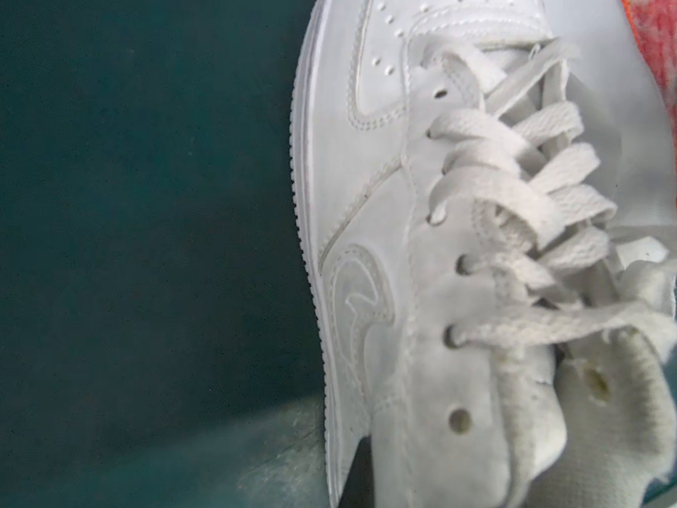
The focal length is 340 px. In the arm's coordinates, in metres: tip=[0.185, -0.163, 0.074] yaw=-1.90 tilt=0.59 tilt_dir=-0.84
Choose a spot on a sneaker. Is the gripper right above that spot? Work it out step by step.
Sneaker: at (472, 280)
Where the gripper would land: (343, 393)
Error right in the picture ≈ 0.009 m
Error up in the picture ≈ 0.048 m
Picture right, in the arm's axes = (cos(yaw), sin(yaw)) = (cos(-1.90), sin(-1.90)) = (-0.323, -0.946)
Picture up, in the arm's axes = (-sin(yaw), cos(yaw)) = (0.946, -0.323)
Move = error right × picture right + error up × picture up = 0.009 × (-0.323, -0.946) + 0.048 × (0.946, -0.323) = (0.043, -0.024) m
New position = tip + move = (0.185, -0.163) + (0.043, -0.024) = (0.228, -0.187) m
Distance to move = √(0.043² + (-0.024)²) = 0.049 m
Lined up (within 0.02 m)? 0.049 ≥ 0.02, so no
